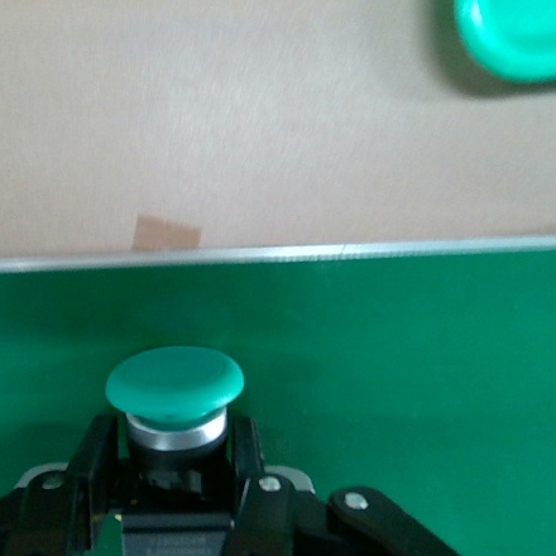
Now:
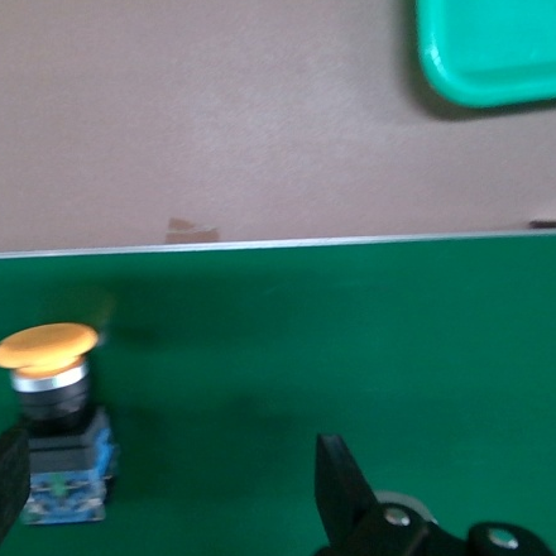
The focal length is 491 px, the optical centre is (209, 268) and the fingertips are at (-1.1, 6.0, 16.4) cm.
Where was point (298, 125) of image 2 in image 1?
[299, 101]
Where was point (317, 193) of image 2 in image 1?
[321, 186]
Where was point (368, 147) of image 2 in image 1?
[383, 129]
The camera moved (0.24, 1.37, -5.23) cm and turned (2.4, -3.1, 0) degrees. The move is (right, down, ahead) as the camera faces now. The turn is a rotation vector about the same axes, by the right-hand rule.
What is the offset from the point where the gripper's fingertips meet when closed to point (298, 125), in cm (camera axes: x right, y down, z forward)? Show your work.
Same point in image 1: (299, 101)
Lens distortion: small
With the camera's turn undone = (299, 101) rotated by (-2.4, 3.1, 0) degrees = (325, 122)
Disparity in x = 325 - 298 = 27 px
Pixels from centre = 325 - 209 = 116 px
Depth = (focal length * move right - pixels from centre * move ahead) / disparity = (491 * 0.24 - 116 * (-5.23)) / 27 = (117.84 - (-606.68)) / 27 = 724.52 / 27 = 26.8 cm
Right of the camera = (x - centre x) * depth / focal length = (298 - 209) * 26.8 / 491 = 4.9 cm
Down from the camera = (y - centre y) * depth / focal length = (125 - 268) * 26.8 / 491 = -7.8 cm
Offset = (right, down, depth) - fingertips = (4.9, -7.8, 26.8) - (-1.1, 6.0, 16.4) = (6.0, -13.8, 10.4) cm
Would the fingertips close on that exact spot? no
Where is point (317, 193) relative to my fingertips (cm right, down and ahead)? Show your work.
Same point in image 1: (321, 186)
Lens distortion: small
With the camera's turn undone = (321, 186) rotated by (-2.4, 3.1, 0) degrees = (349, 206)
Disparity in x = 349 - 317 = 32 px
Pixels from centre = 349 - 209 = 140 px
Depth = (focal length * move right - pixels from centre * move ahead) / disparity = (491 * 0.24 - 140 * (-5.23)) / 32 = (117.84 - (-732.2)) / 32 = 850.04 / 32 = 26.6 cm
Right of the camera = (x - centre x) * depth / focal length = (317 - 209) * 26.6 / 491 = 5.9 cm
Down from the camera = (y - centre y) * depth / focal length = (193 - 268) * 26.6 / 491 = -4.1 cm
Offset = (right, down, depth) - fingertips = (5.9, -4.1, 26.6) - (-1.1, 6.0, 16.4) = (7.0, -10.1, 10.2) cm
Would the fingertips close on that exact spot? no
